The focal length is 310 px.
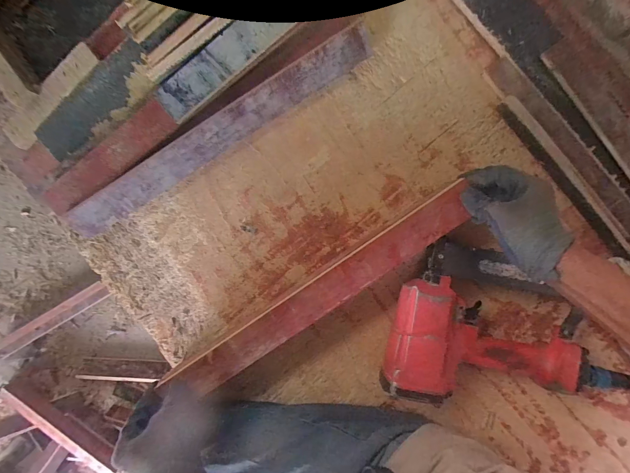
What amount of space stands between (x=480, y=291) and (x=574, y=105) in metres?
0.289

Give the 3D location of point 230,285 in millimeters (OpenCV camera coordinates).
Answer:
(-134, 77, 486)

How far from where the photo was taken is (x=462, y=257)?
0.464m

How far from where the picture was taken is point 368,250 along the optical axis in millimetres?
407

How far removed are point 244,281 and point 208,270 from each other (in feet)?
0.199

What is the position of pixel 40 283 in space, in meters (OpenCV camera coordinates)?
(-1.124, 0.191, 1.257)

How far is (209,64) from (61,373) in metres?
1.482

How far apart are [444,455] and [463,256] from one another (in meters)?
0.260

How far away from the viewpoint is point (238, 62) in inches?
16.72

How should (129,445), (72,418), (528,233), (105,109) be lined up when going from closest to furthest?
(528,233)
(129,445)
(105,109)
(72,418)

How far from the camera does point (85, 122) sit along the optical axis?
18.74 inches

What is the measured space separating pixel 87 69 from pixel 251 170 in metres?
0.295

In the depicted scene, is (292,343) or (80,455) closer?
(292,343)

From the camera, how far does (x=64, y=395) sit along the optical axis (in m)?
1.247

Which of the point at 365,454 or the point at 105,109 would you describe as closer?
the point at 365,454

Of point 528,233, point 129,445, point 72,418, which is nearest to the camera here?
point 528,233

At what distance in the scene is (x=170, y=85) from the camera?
426mm

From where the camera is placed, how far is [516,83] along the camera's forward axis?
0.438 m

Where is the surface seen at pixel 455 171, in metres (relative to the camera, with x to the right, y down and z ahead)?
(0.208, -0.096, 0.455)

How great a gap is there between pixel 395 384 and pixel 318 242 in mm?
222

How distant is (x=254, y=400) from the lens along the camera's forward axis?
1.605 feet

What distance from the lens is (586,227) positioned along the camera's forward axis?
44.9cm
